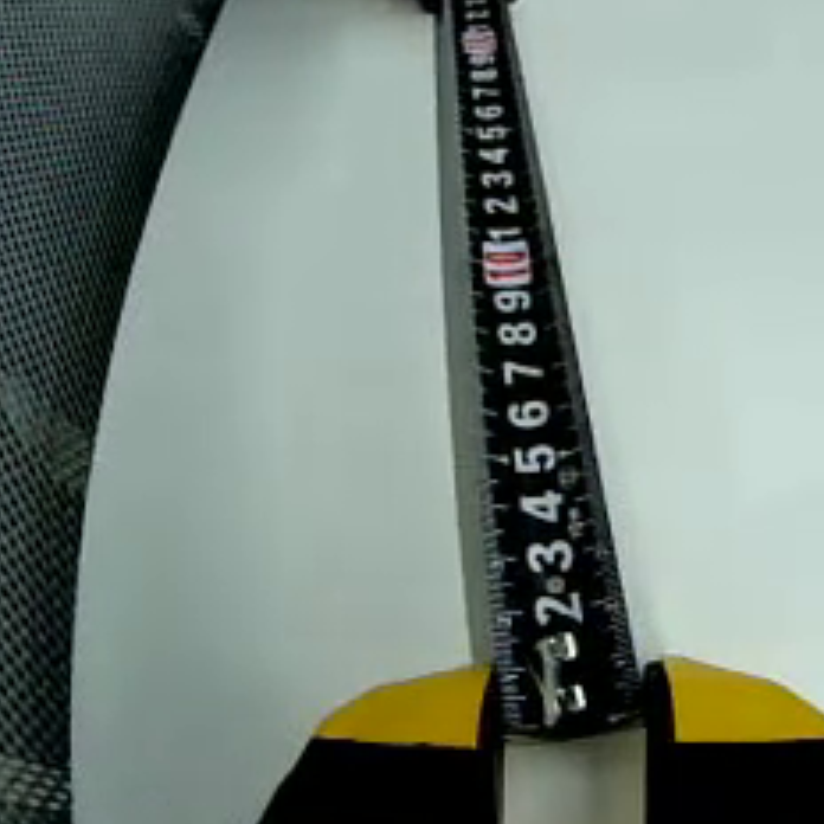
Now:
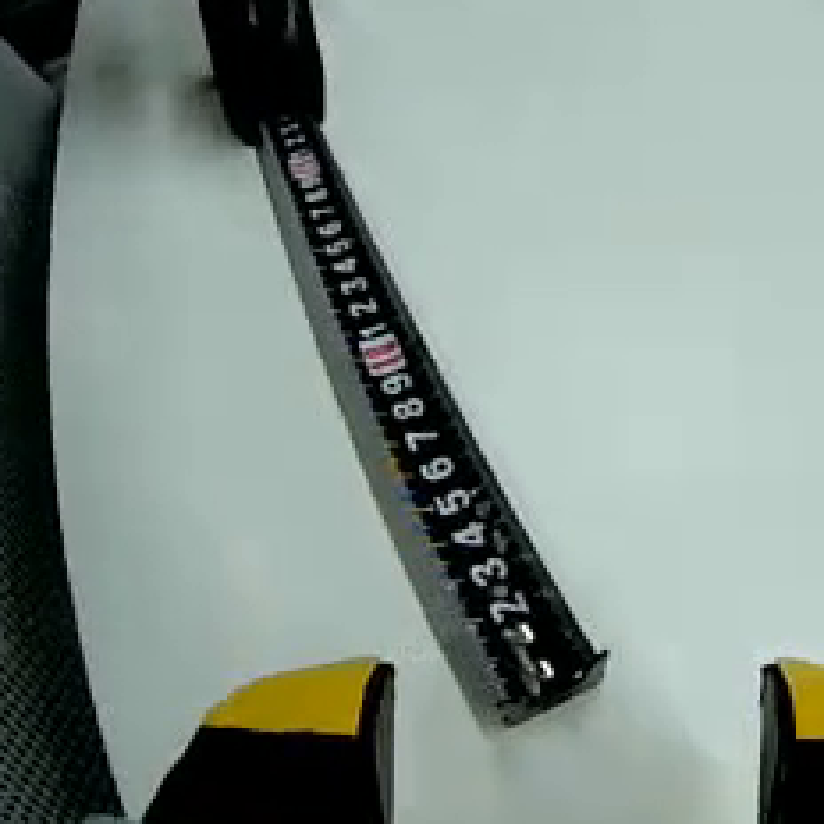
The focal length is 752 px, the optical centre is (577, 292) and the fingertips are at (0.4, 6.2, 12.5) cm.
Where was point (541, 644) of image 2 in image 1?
[582, 666]
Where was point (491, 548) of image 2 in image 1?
[563, 529]
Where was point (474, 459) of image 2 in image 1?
[576, 416]
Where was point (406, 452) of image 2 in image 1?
[498, 385]
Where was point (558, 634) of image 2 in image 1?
[606, 658]
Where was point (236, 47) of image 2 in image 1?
out of view
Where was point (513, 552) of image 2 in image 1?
[586, 541]
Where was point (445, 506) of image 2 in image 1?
[525, 461]
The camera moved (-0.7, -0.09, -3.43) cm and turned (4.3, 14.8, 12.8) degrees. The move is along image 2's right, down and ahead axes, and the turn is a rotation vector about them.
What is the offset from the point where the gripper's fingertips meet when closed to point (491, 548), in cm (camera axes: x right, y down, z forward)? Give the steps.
Same point in image 1: (563, 529)
Lens distortion: too large to triangulate
Depth by eye: about 16.5 cm
Right of the camera: about -2.0 cm
Down from the camera: about 5.9 cm
Offset = (right, down, depth) - fingertips = (-2.0, 5.9, 16.5) - (0.4, 6.2, 12.5) = (-2.4, -0.3, 4.0) cm
Between the fingers? no
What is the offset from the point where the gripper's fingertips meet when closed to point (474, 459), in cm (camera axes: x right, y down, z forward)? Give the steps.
Same point in image 1: (576, 416)
Lens distortion: small
With the camera's turn undone = (576, 416) rotated by (-4.3, -14.8, -12.8) degrees = (413, 499)
Shift in x = 413 - 474 = -61 px
Pixels from centre = 413 - 577 = -164 px
Depth = (focal length * move right - pixels from centre * move ahead) / shift = (752 * (-0.7) - (-164) * (-3.43)) / (-61) = (-526.4 - 562.52) / (-61) = -1088.92 / (-61) = 17.9 cm
Right of the camera = (x - centre x) * depth / focal length = (474 - 577) * 17.9 / 752 = -2.5 cm
Down from the camera = (y - centre y) * depth / focal length = (459 - 292) * 17.9 / 752 = 4.0 cm
Offset = (right, down, depth) - fingertips = (-2.5, 4.0, 17.9) - (0.4, 6.2, 12.5) = (-2.9, -2.2, 5.4) cm
Between the fingers? no
